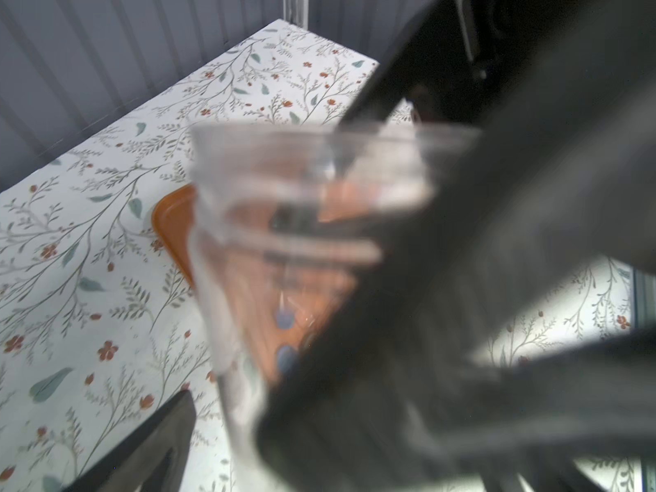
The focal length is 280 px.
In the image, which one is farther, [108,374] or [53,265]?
[53,265]

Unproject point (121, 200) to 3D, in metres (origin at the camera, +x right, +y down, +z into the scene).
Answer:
(-0.249, -0.052, 0.335)

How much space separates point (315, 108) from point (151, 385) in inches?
16.27

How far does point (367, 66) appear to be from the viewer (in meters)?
0.529

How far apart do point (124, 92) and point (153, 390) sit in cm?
39.0

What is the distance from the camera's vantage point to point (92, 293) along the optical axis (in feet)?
0.918

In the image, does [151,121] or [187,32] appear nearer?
[151,121]

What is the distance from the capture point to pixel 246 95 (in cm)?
45.3

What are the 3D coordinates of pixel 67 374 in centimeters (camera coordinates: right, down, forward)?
(-23.0, 10.6, 24.5)

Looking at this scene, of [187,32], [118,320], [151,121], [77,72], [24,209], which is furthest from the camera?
[187,32]

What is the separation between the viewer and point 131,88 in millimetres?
406

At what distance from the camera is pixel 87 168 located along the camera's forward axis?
352mm

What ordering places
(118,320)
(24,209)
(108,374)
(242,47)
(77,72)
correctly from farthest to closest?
(242,47) > (77,72) > (24,209) > (118,320) > (108,374)

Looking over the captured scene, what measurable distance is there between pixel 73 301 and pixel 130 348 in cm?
7.8

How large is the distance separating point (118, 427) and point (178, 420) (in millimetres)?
216

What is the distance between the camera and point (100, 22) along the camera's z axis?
0.341m

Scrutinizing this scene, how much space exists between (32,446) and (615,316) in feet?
1.933

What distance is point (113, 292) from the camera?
0.927 ft

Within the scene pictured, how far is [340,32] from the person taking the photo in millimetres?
607

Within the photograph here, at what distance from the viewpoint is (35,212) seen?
12.39 inches

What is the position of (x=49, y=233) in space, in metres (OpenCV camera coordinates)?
(-0.306, -0.013, 0.304)

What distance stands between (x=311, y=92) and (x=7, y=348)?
1.571ft

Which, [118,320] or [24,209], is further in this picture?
[24,209]
